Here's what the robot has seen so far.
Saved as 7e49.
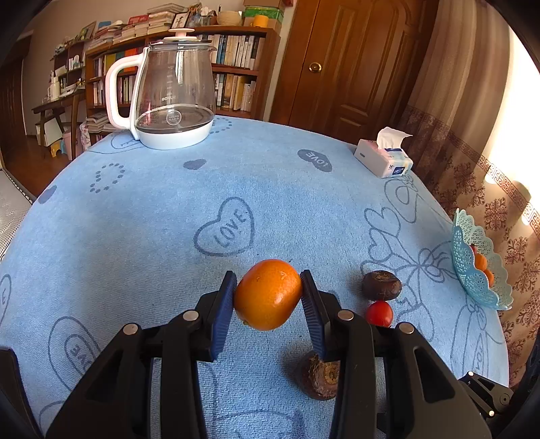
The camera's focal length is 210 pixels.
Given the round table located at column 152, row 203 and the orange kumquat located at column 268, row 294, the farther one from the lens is the round table.
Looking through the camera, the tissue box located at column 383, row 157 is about 36.0 cm away.
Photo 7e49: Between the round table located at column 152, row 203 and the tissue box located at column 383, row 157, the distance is 41.0 cm.
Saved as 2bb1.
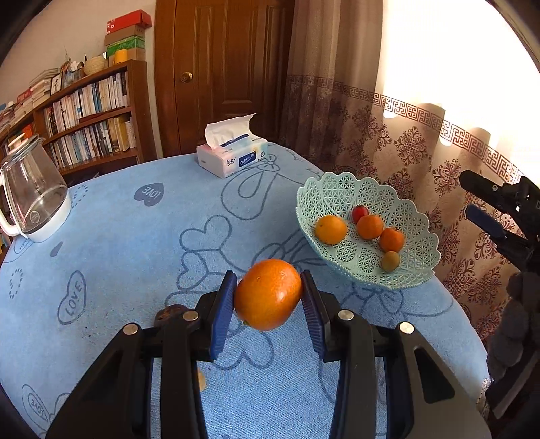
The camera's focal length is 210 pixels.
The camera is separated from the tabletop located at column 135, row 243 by 25.1 cm.
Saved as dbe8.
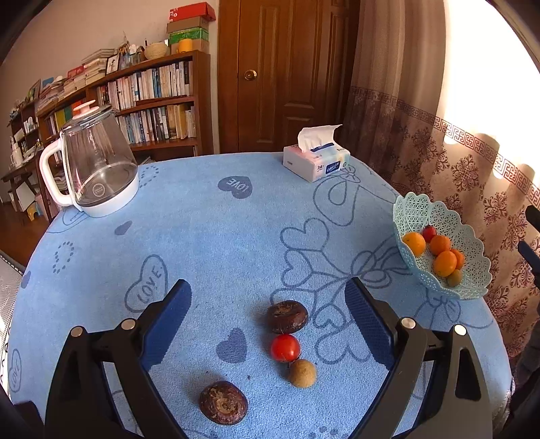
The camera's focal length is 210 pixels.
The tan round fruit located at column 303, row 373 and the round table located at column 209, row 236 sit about 20.8 cm from each other.
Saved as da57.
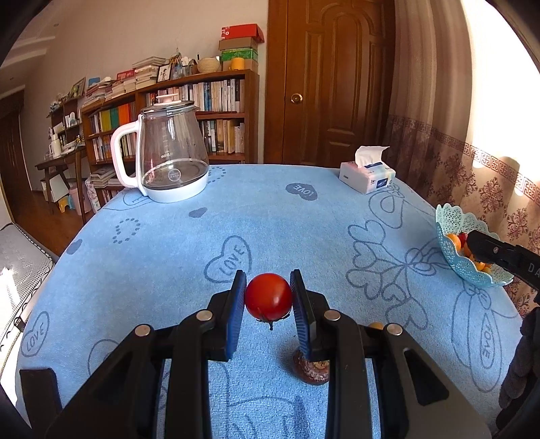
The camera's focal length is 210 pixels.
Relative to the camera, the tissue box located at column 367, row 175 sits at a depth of 41.2 cm.
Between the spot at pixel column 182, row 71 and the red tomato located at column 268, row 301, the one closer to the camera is the red tomato located at column 268, row 301.
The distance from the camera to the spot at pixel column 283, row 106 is 120.1 cm.
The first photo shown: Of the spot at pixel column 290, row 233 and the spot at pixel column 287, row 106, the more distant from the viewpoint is the spot at pixel column 287, row 106.
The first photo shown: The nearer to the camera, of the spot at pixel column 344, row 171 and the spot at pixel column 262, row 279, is the spot at pixel column 262, row 279.
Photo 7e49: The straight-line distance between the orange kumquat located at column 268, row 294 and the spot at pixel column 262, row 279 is 0.9 cm.
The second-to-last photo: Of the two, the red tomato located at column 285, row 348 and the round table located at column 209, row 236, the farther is the round table.
